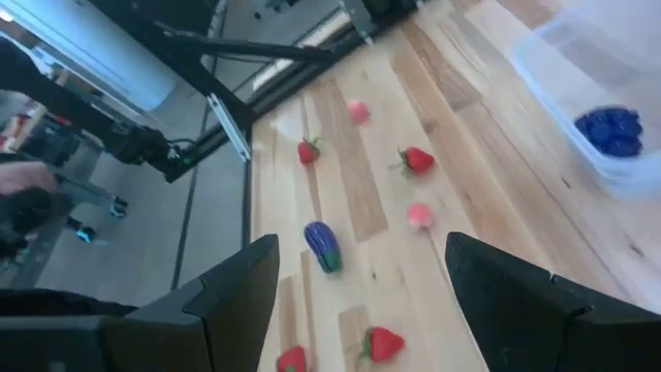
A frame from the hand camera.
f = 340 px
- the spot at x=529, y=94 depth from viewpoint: 0.39 m
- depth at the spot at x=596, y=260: 0.27 m
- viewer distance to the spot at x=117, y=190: 3.52 m
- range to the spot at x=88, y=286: 2.76 m
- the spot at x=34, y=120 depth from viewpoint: 2.86 m
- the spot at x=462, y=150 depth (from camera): 0.40 m
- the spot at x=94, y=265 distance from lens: 2.91 m
